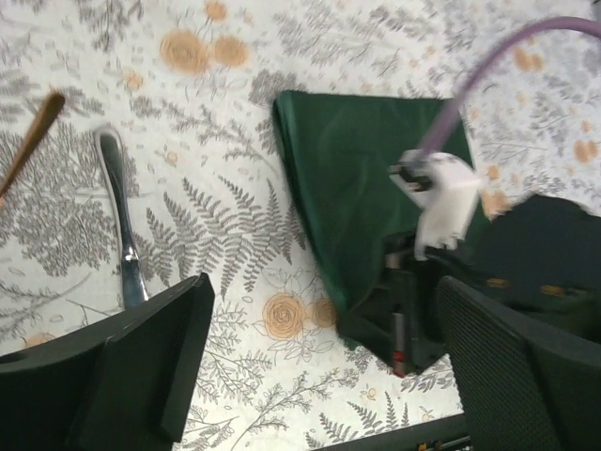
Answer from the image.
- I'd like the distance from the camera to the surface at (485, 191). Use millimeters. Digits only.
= 494
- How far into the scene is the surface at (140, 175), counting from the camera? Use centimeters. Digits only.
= 31.6
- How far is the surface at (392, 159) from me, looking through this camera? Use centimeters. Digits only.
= 42.0
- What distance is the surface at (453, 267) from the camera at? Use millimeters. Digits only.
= 254
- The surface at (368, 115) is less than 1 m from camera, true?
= yes
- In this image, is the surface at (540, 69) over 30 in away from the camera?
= no
